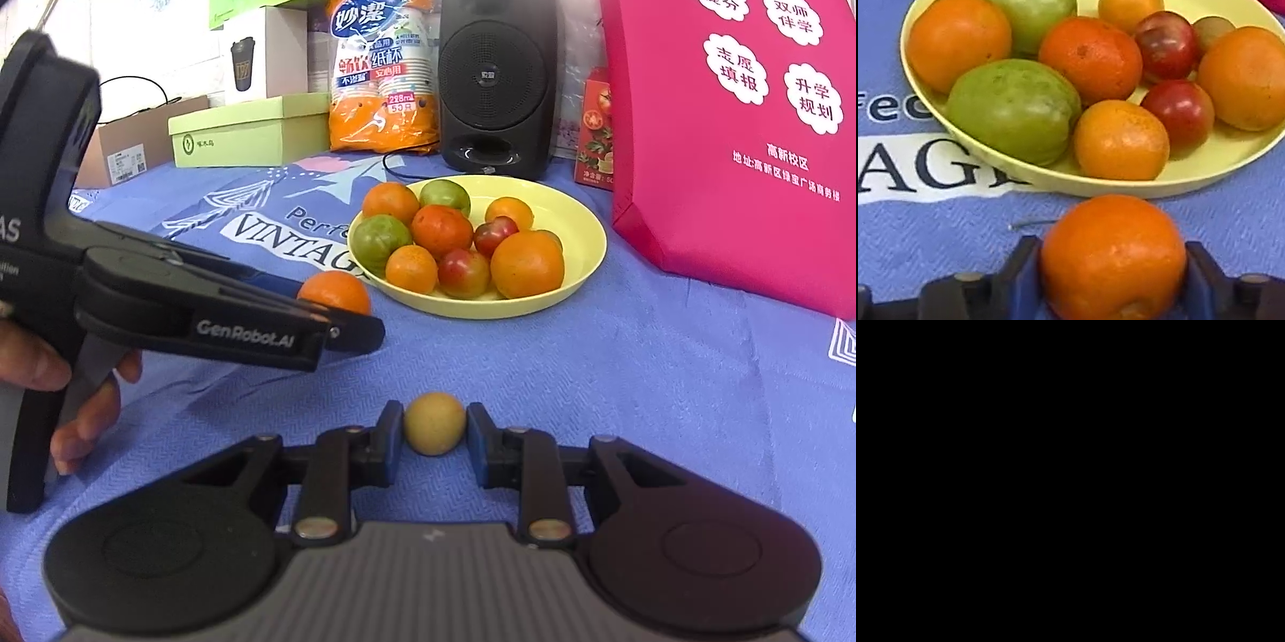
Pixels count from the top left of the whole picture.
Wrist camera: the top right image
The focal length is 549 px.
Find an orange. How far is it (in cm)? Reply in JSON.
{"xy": [1111, 262], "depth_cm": 12.6}
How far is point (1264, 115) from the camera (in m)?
0.21
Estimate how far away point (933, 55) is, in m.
0.20
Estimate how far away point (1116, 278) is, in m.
0.12
